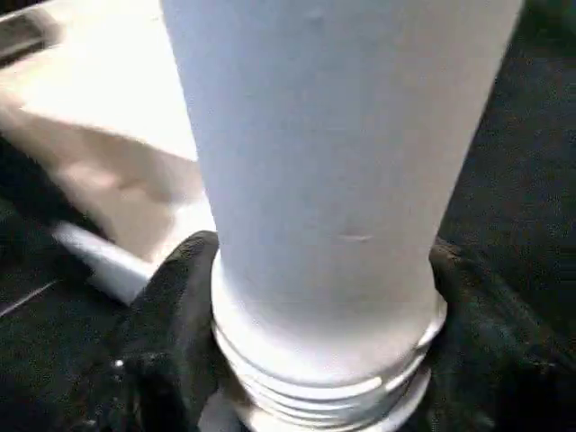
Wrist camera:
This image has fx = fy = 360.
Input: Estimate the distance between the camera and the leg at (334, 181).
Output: 48 millimeters
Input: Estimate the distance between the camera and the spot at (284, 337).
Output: 74 millimeters
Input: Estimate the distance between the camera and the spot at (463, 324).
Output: 74 millimeters
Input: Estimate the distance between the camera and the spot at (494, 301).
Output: 70 millimeters
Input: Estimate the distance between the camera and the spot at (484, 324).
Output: 68 millimeters
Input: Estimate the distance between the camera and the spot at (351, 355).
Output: 74 millimeters
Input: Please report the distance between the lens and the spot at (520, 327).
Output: 63 millimeters
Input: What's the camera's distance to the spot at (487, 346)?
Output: 67 millimeters
